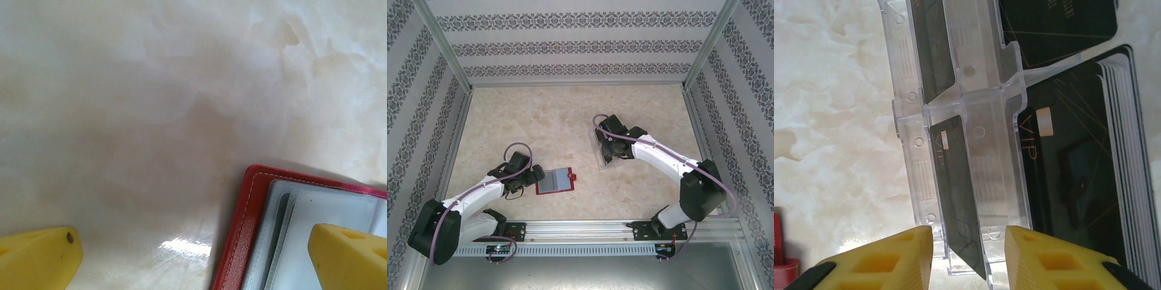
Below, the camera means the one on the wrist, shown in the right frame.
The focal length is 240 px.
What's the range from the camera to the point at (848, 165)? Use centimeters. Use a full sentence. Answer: The distance from the camera to the point at (848, 165) is 19.5cm.
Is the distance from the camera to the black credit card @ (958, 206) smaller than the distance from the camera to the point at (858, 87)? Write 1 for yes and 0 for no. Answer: 1
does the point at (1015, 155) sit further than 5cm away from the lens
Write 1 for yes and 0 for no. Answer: 1
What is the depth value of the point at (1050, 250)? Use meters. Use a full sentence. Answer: The depth of the point at (1050, 250) is 0.071m.
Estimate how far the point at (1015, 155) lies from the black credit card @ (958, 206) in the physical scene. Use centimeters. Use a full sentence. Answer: The distance from the black credit card @ (958, 206) to the point at (1015, 155) is 4.6cm.
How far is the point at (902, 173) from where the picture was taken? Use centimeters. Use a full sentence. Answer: Looking through the camera, the point at (902, 173) is about 19.3cm away.
